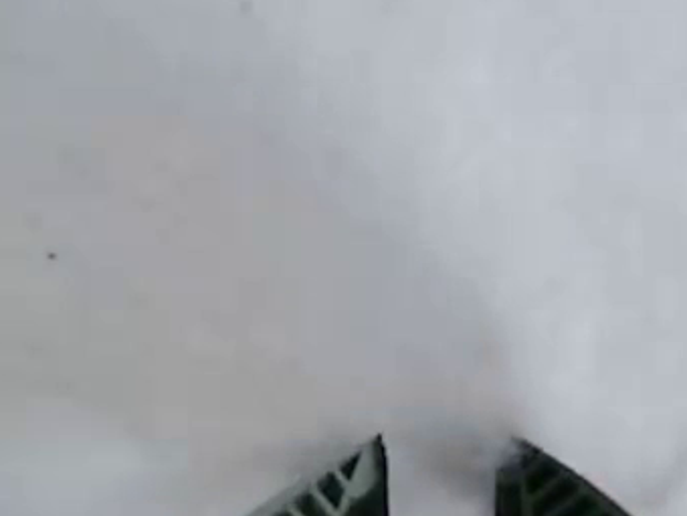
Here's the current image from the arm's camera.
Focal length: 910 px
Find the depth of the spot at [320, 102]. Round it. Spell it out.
eleven centimetres
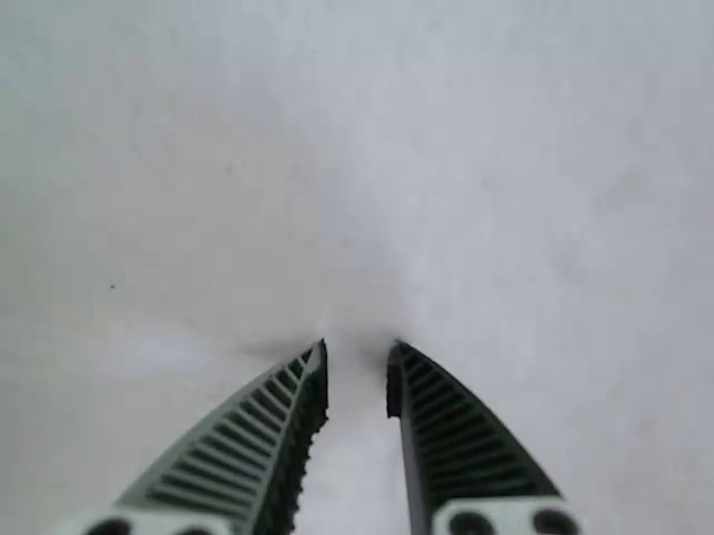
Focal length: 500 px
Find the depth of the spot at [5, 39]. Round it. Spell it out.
ten centimetres
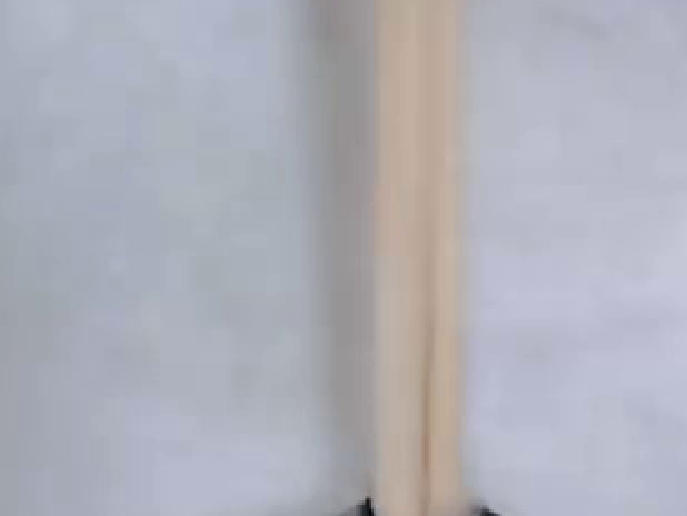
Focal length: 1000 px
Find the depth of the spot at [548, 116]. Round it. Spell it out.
eleven centimetres
